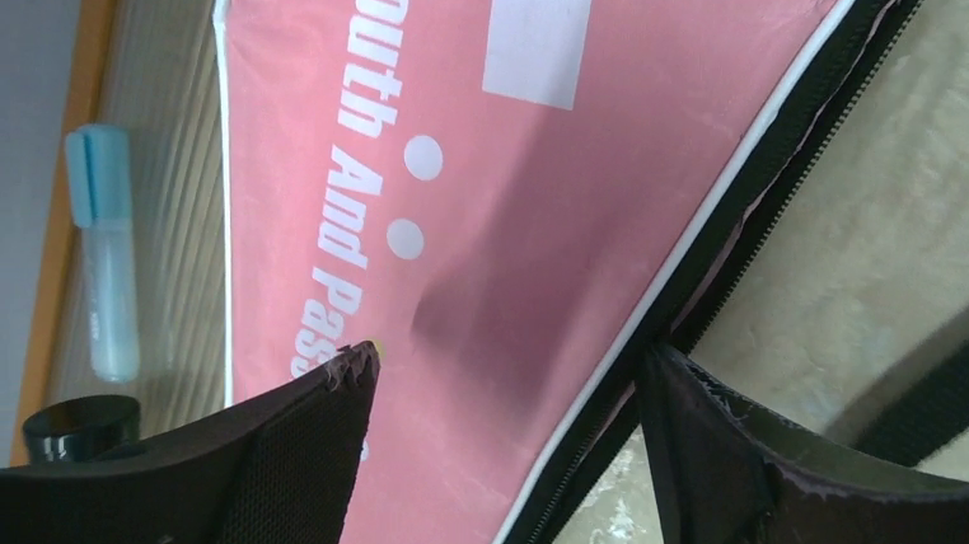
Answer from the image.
If the end effector travels 26 mm straight along where it's pointed, does it stop short of the pink SPORT bag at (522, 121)?
[A] Yes
[B] No
A
